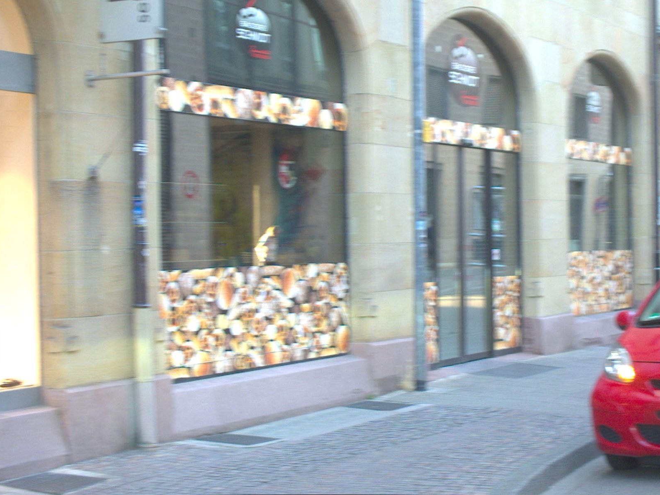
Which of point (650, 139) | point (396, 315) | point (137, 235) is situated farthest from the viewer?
point (650, 139)

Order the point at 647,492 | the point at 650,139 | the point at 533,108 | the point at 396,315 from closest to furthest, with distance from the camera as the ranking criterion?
the point at 647,492 < the point at 396,315 < the point at 533,108 < the point at 650,139

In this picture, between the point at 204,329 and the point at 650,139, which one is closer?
the point at 204,329

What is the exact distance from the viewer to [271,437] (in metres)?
10.6

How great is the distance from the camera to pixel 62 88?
8.93 meters

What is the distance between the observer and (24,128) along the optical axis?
30.1ft

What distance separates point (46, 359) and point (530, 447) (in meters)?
3.41

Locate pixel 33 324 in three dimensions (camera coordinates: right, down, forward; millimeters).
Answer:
(-1925, 493, 9158)

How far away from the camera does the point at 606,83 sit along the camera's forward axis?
20624 millimetres

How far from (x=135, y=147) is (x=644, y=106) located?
1159cm

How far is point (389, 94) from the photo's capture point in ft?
41.5

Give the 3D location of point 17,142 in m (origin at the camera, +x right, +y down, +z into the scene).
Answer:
(-2.04, -0.68, 9.18)

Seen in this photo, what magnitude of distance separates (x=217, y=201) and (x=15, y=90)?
22.1 meters

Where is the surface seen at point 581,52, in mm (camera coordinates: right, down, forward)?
(2992, -2313, 16880)

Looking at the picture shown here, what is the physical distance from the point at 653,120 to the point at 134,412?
12.0m

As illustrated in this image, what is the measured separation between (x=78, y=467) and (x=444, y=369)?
19.1 ft

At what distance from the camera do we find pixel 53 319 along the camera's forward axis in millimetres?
9004

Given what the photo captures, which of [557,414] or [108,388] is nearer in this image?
[108,388]

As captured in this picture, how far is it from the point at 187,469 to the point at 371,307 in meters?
3.74

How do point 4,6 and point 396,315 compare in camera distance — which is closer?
point 4,6

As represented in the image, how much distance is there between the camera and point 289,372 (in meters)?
11.5

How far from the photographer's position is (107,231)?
30.1 ft

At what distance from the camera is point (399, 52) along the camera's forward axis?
12.8 meters
